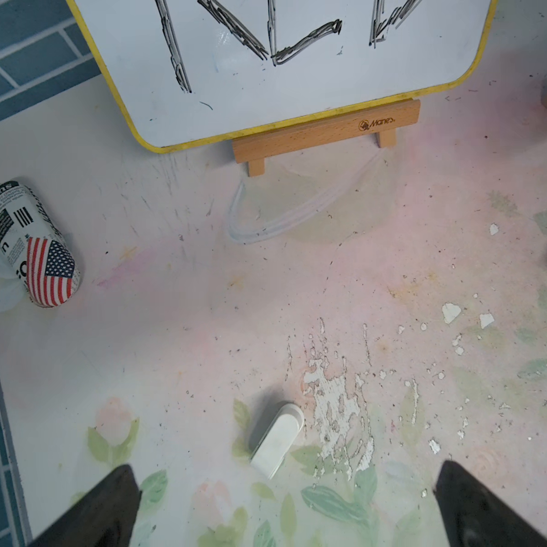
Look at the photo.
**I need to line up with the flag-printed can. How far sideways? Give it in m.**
left: 0.281 metres

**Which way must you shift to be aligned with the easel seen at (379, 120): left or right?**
right

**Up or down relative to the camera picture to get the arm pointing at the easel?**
up

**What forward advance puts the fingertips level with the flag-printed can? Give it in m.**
0.263 metres

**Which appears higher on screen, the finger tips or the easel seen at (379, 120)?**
the easel seen at (379, 120)

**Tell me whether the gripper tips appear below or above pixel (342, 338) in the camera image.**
below

